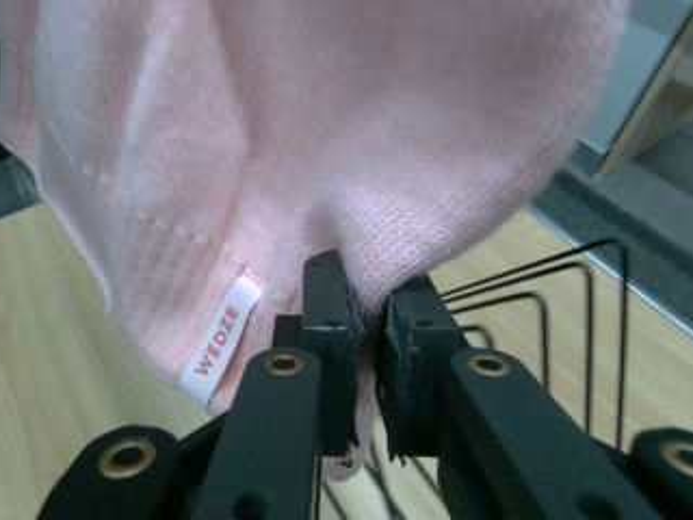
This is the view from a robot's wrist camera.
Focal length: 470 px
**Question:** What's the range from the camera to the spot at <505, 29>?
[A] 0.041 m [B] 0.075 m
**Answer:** B

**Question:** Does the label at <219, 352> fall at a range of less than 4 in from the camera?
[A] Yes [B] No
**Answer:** B

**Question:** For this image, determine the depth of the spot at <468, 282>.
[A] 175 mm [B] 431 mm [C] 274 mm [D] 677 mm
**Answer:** B

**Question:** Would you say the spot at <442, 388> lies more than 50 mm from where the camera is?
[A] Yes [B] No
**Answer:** A

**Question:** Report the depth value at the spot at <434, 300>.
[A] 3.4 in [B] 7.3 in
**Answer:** A

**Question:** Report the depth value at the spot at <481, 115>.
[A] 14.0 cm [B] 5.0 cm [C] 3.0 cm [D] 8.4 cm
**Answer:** D

